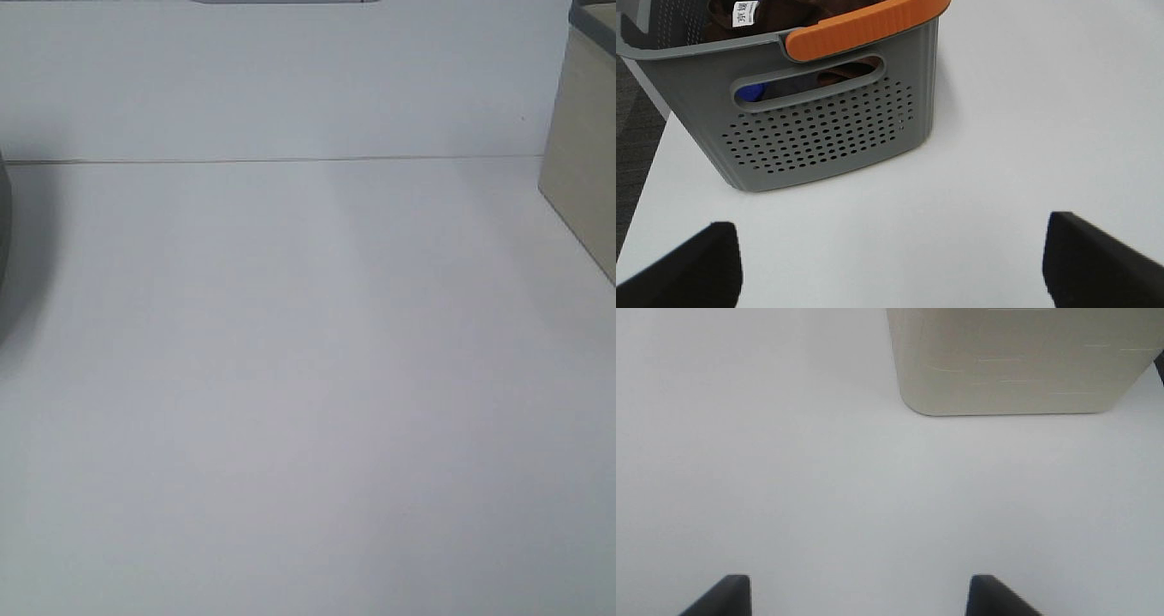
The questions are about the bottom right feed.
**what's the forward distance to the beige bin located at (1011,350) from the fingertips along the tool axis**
Around 29 centimeters to go.

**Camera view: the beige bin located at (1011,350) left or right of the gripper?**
Pretty sure it's right.

